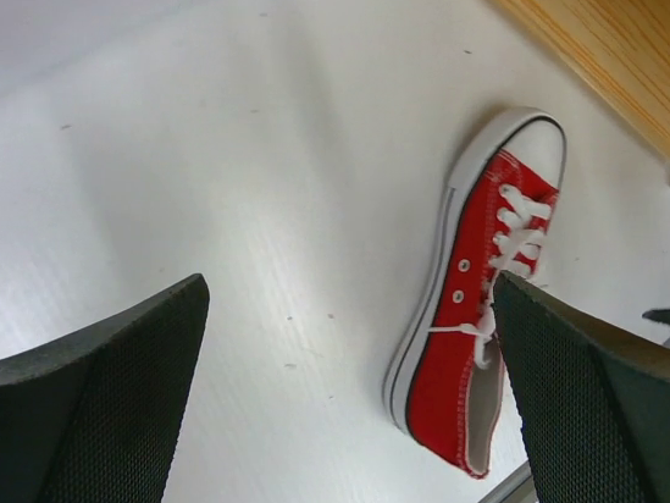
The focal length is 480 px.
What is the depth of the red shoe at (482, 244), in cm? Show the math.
Real size ≈ 23.5 cm
Endpoints: (430, 449), (517, 109)
Size in the image = √((517 - 430)² + (449 - 109)²) = 351 px
Depth = focal length · real size / size in the image = 480 · 23.5 / 351 = 32.1 cm
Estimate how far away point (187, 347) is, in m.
0.131
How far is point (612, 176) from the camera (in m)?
0.445
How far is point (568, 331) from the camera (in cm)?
9.7
